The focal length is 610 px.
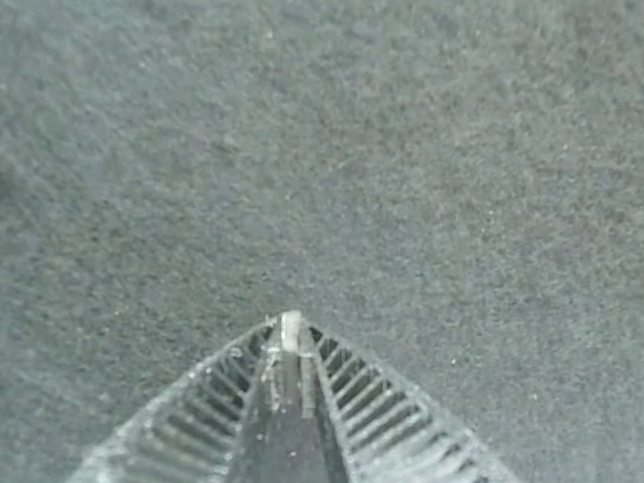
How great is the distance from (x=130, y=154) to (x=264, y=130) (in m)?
0.03

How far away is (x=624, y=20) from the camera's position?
12.5 cm

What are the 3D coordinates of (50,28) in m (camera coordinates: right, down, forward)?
(-0.051, -0.040, 0.117)

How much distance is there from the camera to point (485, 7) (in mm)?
123

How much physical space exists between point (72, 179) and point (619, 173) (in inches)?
4.91

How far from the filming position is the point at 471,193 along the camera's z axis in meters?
0.14

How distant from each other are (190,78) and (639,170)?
10.6cm

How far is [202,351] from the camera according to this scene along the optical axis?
13.6 centimetres

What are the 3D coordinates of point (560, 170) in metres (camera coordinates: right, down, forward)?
(0.056, -0.017, 0.143)

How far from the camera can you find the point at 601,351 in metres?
0.15

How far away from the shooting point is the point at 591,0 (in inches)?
4.86

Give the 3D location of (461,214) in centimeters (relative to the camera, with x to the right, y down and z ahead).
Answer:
(3.2, -0.6, 14.1)

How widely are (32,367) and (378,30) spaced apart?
0.334 feet

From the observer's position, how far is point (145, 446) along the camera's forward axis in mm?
101

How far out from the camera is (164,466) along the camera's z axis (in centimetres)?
9.8

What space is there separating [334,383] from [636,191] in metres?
0.09

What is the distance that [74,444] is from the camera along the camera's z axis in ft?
0.44
